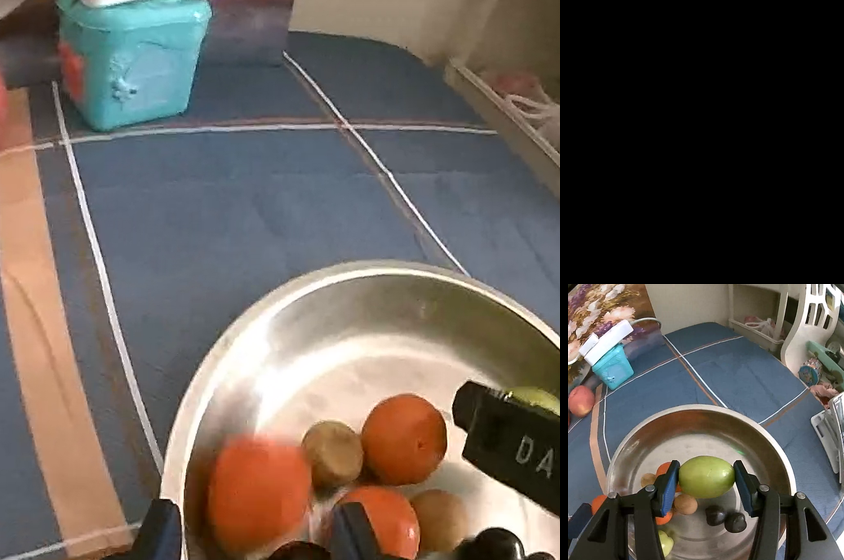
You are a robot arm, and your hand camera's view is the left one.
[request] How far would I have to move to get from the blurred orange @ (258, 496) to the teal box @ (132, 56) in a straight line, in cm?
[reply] around 24.5 cm
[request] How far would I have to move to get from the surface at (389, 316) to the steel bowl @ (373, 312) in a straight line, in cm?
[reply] around 1.0 cm
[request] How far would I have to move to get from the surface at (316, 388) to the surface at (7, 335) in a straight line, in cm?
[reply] around 13.6 cm
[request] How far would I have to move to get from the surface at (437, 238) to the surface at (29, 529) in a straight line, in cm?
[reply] around 27.4 cm
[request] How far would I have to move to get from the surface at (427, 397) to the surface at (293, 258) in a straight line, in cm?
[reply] around 9.6 cm
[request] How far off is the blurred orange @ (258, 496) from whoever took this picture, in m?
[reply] around 0.146 m
